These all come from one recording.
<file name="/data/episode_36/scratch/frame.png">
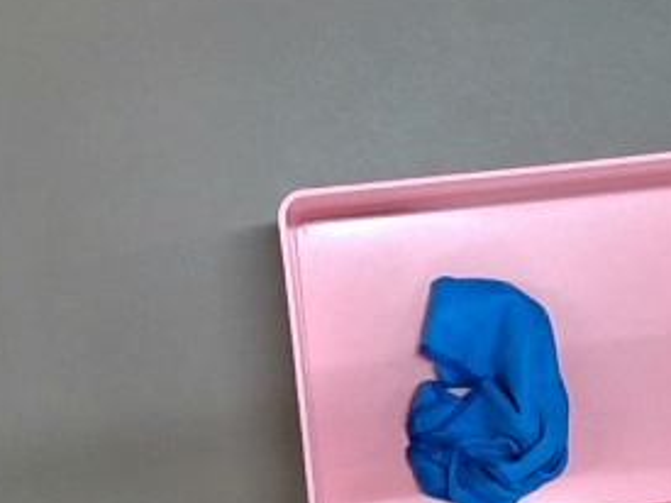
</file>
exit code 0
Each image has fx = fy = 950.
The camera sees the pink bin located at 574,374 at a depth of 647mm.
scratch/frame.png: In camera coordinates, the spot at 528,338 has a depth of 623mm.
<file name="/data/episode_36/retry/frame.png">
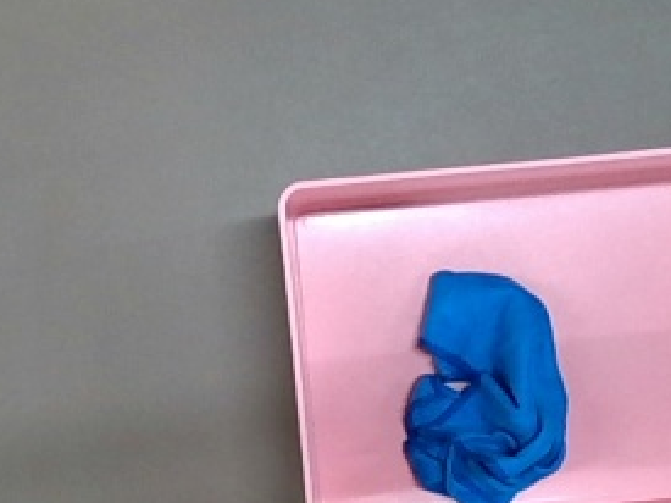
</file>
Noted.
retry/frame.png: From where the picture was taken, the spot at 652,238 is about 648mm away.
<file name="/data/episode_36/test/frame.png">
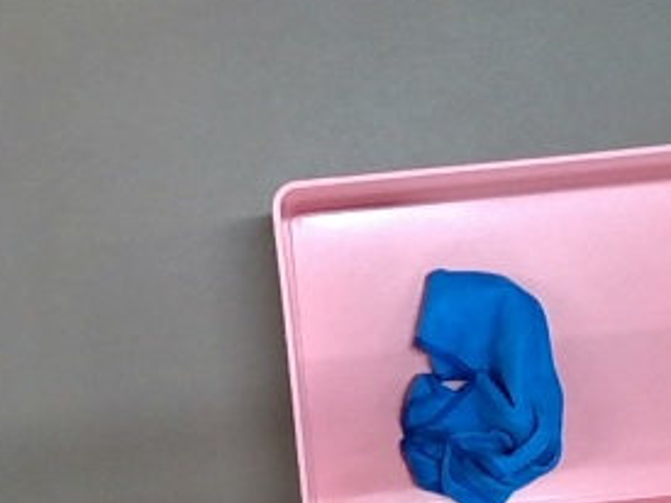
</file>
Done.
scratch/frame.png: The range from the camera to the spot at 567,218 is 646mm.
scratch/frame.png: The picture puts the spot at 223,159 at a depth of 633mm.
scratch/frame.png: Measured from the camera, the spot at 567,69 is 645mm away.
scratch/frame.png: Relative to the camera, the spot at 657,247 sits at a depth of 649mm.
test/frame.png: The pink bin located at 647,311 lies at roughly 649mm from the camera.
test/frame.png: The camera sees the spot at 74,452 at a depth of 626mm.
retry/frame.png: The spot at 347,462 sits 639mm from the camera.
